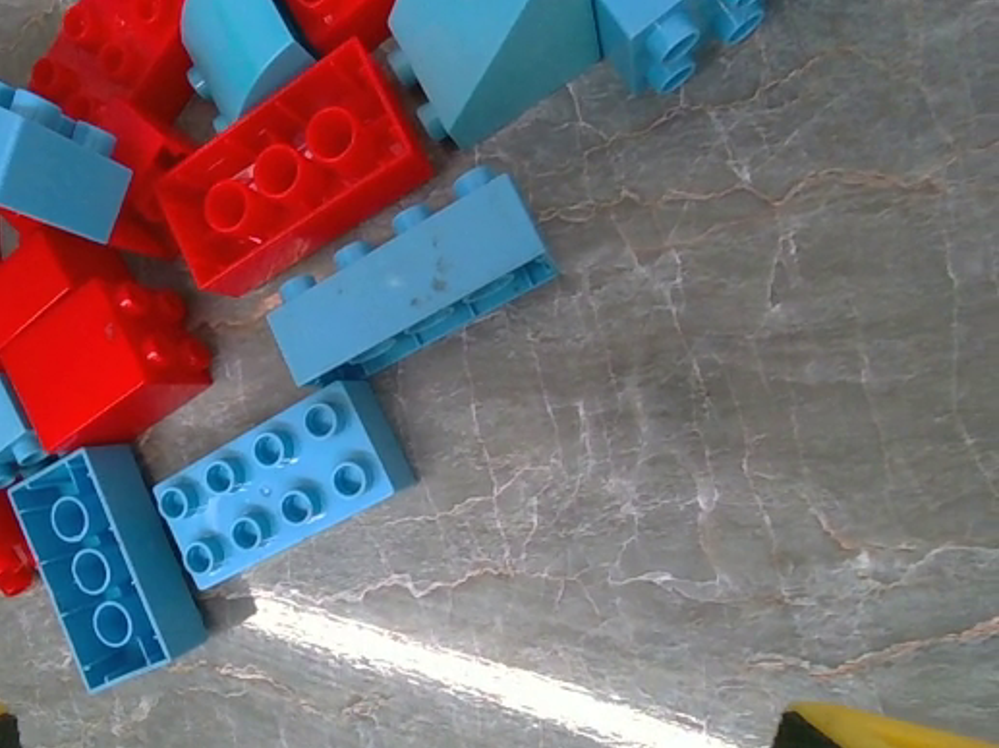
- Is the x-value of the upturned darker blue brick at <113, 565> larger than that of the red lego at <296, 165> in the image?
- no
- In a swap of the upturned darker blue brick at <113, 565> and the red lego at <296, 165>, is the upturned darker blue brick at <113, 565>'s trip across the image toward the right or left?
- right
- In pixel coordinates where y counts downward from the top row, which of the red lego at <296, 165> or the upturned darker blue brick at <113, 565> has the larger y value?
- the upturned darker blue brick
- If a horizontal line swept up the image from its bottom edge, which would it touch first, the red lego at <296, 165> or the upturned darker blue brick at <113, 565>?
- the upturned darker blue brick
